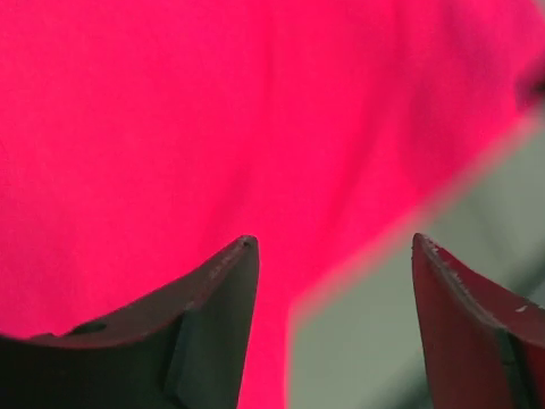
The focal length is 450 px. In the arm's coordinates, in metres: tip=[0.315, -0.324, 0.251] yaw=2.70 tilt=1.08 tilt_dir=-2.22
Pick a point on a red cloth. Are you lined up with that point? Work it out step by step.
Red cloth: at (184, 84)
Going straight down, the gripper lands at: (233, 257)
Offset right in the picture ≈ -0.046 m
Offset up in the picture ≈ 0.137 m
Picture right, in the arm's axes = (cos(yaw), sin(yaw)) = (cos(2.70), sin(2.70)) = (-0.904, 0.427)
Picture up, in the arm's axes = (-sin(yaw), cos(yaw)) = (-0.427, -0.904)
Move = offset right × picture right + offset up × picture up = -0.046 × (-0.904, 0.427) + 0.137 × (-0.427, -0.904) = (-0.017, -0.143) m
New position = tip + move = (0.315, -0.324) + (-0.017, -0.143) = (0.298, -0.467) m
Length of the move = √((-0.017)² + (-0.143)²) = 0.144 m
Lined up (within 0.02 m)? 0.144 ≥ 0.02, so no
